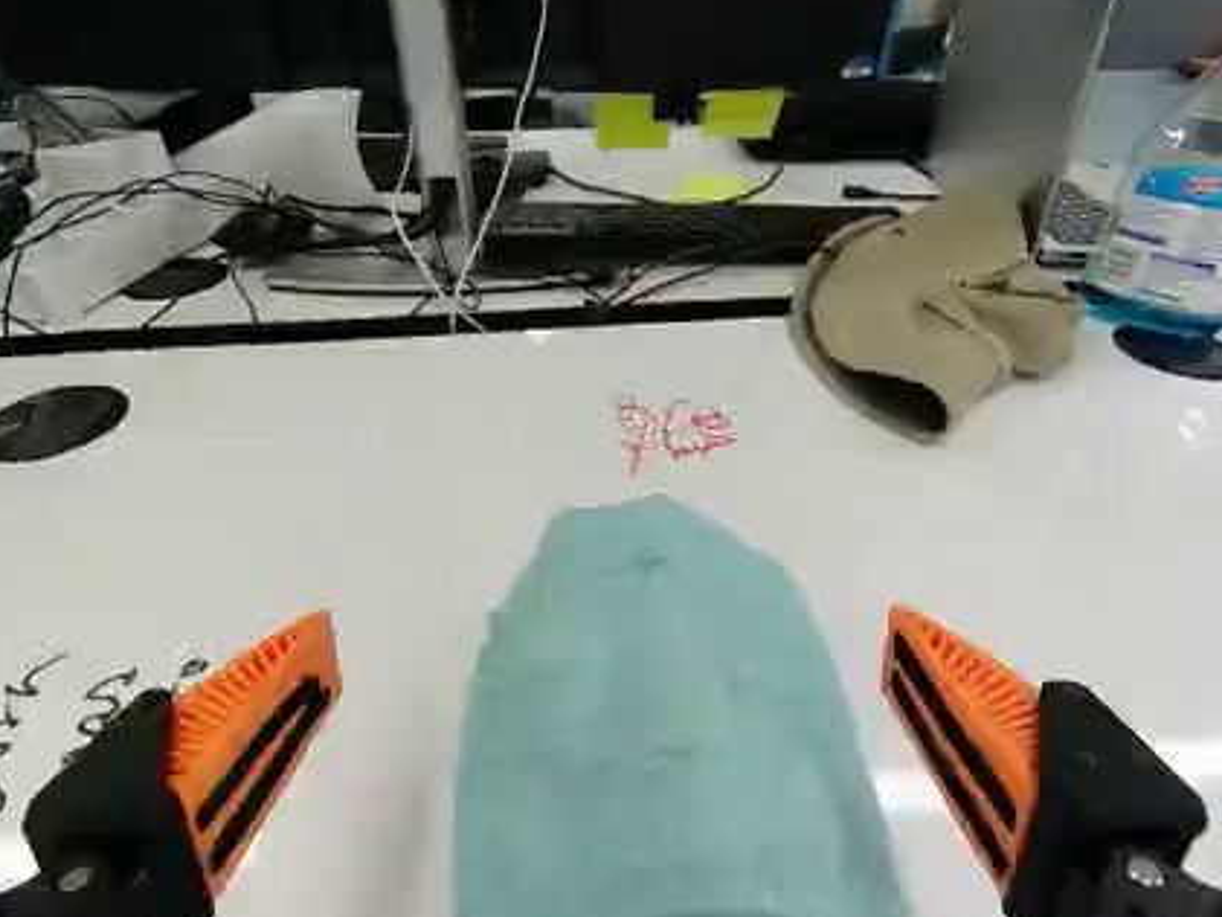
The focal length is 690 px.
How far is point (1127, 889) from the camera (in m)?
0.101
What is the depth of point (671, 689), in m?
0.235
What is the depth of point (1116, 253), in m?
0.546
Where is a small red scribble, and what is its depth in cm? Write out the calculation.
Location: (674, 433)
Endpoints: (622, 437), (724, 412)
Span in pixels = sqrt((724 - 622)**2 + (437 - 412)**2) = 105 px
Physical span ~ 7.3 cm
Distance = focal length * physical span / span in pixels = 690 * 7.3 / 105 = 48.0 cm
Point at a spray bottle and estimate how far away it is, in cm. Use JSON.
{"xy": [1214, 161], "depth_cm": 48.7}
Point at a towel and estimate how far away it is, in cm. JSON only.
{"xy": [663, 755], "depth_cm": 21.6}
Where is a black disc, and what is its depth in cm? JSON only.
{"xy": [50, 425], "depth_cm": 44.3}
